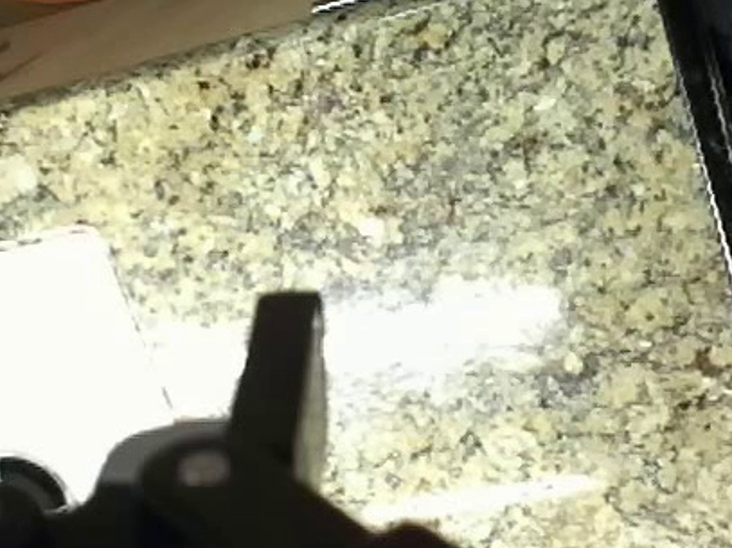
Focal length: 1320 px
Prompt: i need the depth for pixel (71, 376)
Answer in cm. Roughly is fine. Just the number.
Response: 105

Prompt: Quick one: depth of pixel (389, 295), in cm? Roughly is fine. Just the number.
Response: 86

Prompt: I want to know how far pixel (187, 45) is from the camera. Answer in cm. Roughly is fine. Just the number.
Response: 91

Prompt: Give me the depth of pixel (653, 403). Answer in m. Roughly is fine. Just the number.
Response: 0.86

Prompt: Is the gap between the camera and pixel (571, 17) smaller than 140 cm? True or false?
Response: True.

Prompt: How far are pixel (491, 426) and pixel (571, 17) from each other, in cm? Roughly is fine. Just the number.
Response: 29

